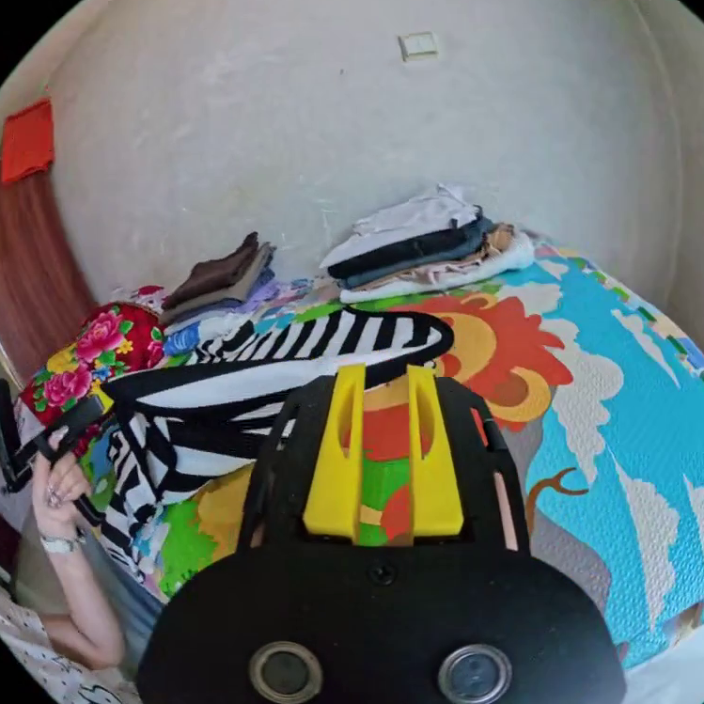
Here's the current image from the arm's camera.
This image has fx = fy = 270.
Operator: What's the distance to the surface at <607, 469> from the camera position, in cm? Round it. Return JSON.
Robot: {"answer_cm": 18}
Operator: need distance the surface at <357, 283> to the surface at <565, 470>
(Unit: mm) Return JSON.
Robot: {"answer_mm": 707}
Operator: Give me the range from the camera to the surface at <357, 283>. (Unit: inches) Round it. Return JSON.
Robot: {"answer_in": 31}
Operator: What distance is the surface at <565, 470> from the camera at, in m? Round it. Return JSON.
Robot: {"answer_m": 0.21}
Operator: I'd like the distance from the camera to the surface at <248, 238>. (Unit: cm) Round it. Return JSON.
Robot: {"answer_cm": 118}
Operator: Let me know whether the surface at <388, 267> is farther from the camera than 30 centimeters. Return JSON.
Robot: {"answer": true}
